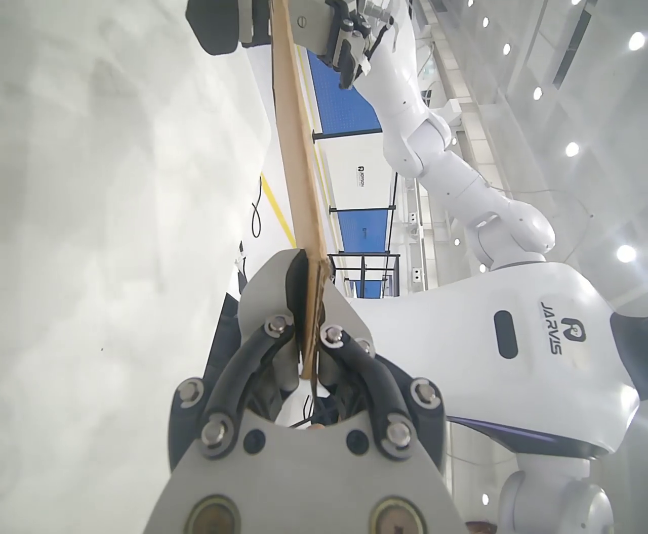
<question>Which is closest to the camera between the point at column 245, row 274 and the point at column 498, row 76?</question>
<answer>the point at column 245, row 274</answer>
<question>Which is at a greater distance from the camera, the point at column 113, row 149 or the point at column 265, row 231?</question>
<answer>the point at column 265, row 231</answer>
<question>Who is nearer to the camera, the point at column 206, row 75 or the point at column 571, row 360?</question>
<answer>the point at column 571, row 360</answer>
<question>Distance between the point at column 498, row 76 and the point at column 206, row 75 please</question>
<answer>6.266 m</answer>
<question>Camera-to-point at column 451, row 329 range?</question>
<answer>0.387 m</answer>
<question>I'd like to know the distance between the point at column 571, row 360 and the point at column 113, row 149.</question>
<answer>0.576 m</answer>
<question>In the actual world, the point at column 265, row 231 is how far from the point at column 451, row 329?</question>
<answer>1.764 m</answer>
